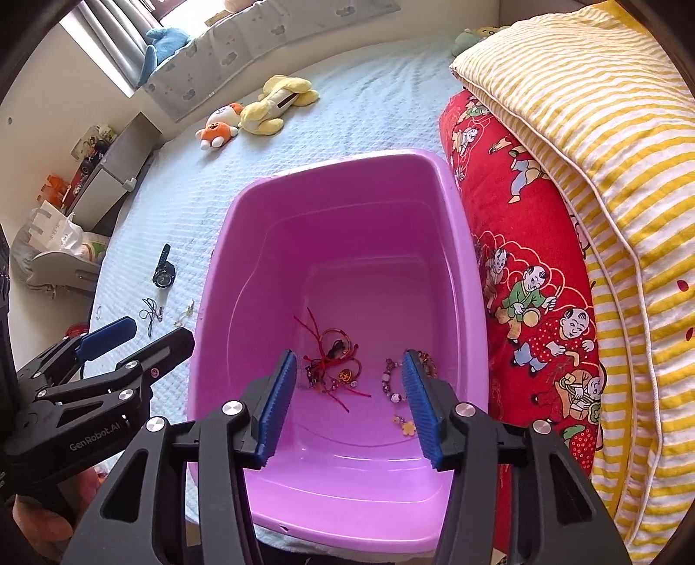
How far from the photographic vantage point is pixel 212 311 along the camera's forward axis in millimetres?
248

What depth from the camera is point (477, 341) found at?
0.16m

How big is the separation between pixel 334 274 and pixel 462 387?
29.0 centimetres

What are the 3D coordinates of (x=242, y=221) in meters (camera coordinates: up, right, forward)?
(0.090, -0.128, 0.293)

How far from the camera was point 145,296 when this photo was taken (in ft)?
1.89

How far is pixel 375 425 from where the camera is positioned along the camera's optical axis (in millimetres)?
328

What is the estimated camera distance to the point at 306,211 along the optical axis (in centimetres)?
32.1

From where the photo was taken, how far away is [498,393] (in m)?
0.18

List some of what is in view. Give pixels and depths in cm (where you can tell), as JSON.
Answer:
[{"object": "black cord", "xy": [150, 311]}, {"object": "black watch", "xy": [164, 272], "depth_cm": 52.8}, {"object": "red printed quilt", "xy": [521, 270], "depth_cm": 17.4}, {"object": "beaded bracelet", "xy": [393, 378]}, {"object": "pink plastic tub", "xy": [226, 244], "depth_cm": 27.1}]

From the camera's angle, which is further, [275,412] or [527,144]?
[527,144]

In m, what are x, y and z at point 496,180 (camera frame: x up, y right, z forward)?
(0.111, 0.140, 0.208)

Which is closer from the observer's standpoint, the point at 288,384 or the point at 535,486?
the point at 535,486

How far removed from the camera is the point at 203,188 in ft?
2.13

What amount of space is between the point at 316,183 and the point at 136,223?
0.93 m

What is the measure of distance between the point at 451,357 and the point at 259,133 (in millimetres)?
767

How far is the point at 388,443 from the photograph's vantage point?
31.5 centimetres

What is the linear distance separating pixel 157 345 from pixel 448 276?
0.23 metres

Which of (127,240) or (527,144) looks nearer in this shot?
(527,144)
